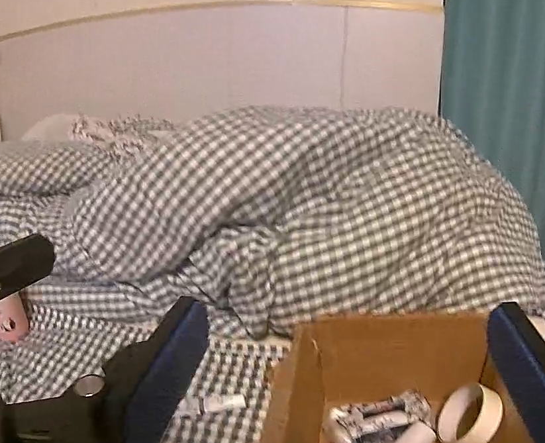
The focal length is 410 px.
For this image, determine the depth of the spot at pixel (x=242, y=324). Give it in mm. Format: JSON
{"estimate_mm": 661}

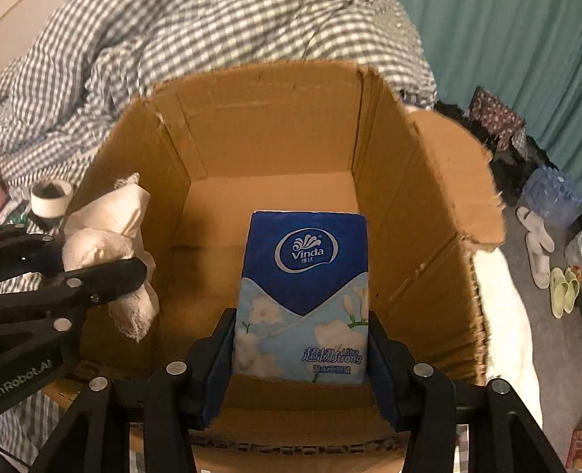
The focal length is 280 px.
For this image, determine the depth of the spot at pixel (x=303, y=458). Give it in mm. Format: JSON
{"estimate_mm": 70}

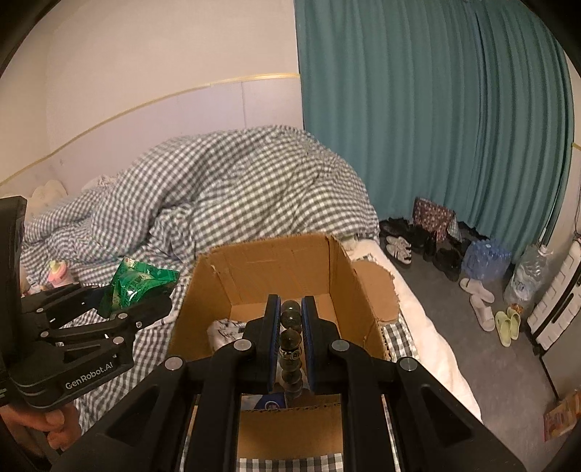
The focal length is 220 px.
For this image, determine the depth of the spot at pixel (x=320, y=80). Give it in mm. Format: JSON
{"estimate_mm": 1074}

